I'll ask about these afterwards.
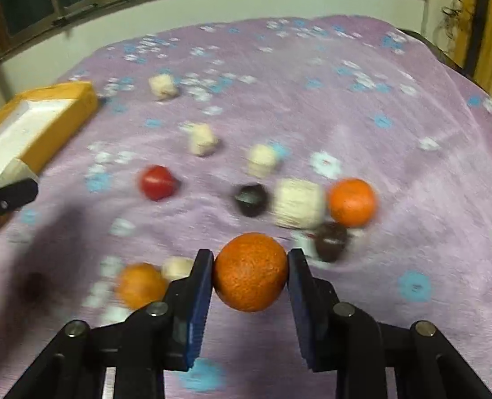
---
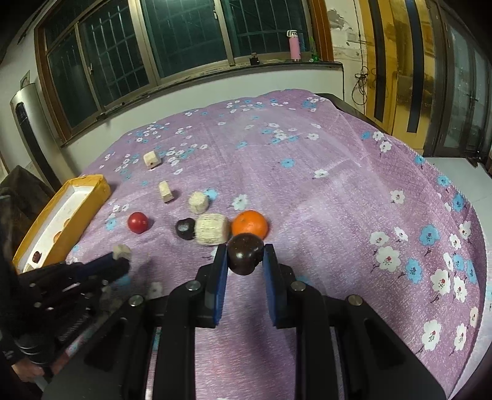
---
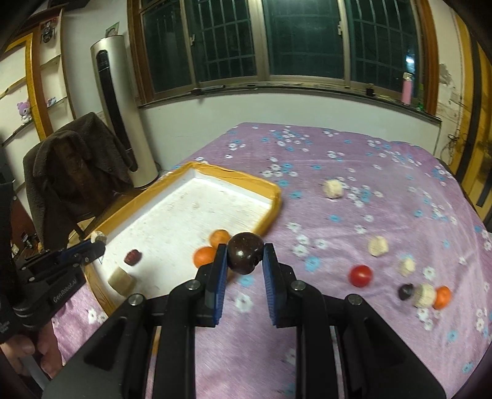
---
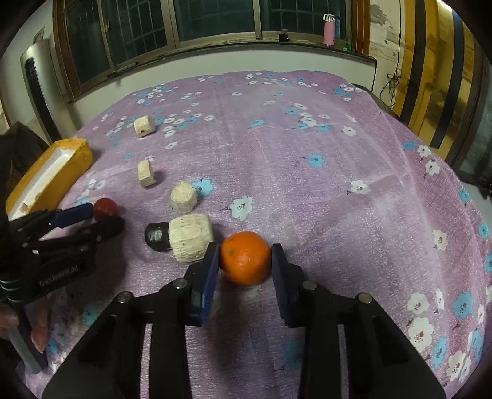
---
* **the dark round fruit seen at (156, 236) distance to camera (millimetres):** 128
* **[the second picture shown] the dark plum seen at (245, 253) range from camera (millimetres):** 109
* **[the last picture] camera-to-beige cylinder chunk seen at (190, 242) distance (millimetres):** 114
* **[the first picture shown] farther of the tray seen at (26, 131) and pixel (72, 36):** pixel (72, 36)
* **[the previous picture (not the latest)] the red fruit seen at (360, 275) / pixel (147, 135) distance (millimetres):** 2220
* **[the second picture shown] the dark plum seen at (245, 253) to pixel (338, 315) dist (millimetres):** 64
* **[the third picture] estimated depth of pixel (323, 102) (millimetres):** 1039
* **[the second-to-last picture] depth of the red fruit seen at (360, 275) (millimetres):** 185
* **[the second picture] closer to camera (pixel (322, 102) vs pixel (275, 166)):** pixel (275, 166)
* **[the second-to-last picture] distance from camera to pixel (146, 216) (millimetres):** 330
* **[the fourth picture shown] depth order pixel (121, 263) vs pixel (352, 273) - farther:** pixel (121, 263)
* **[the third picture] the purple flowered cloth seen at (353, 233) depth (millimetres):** 258
